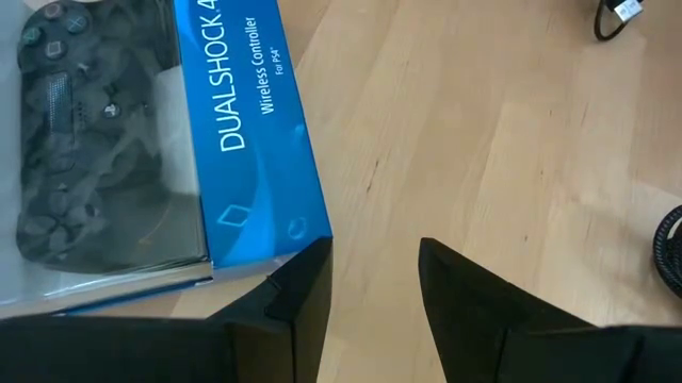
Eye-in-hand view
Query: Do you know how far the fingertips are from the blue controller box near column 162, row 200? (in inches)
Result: From the end effector fingertips to the blue controller box near column 162, row 200 it is 4.2 in.
